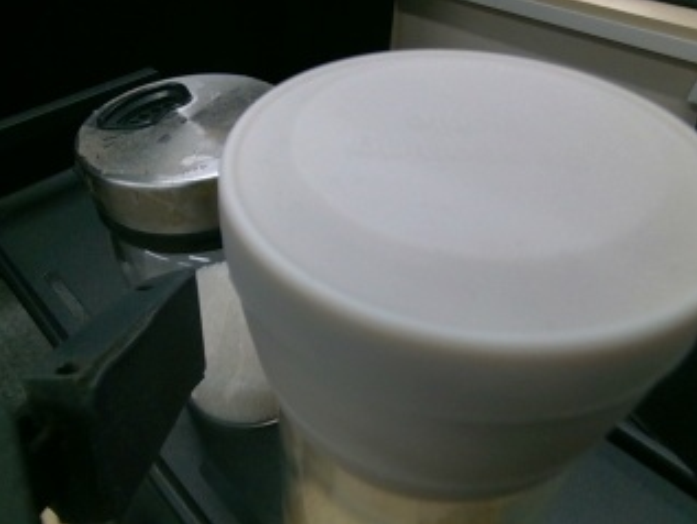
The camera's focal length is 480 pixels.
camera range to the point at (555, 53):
232.0 centimetres.
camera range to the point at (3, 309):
142.3 centimetres.
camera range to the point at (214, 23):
156.5 centimetres.
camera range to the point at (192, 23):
149.8 centimetres.
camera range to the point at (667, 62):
210.3 centimetres.
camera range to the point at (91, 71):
129.5 centimetres.
